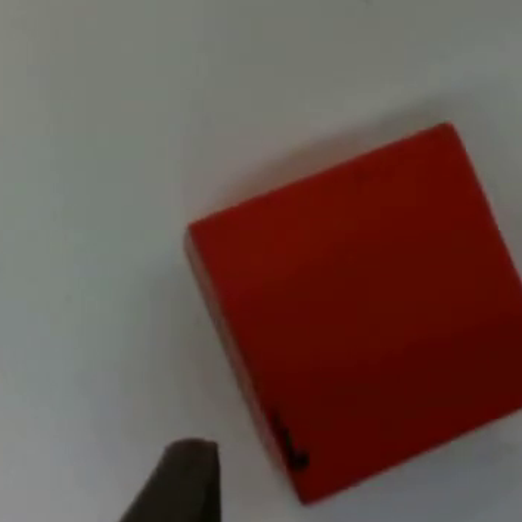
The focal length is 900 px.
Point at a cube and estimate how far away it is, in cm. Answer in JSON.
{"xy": [375, 307], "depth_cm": 14.8}
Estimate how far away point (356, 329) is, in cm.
14.7
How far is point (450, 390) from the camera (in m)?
0.149
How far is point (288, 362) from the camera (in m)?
0.145
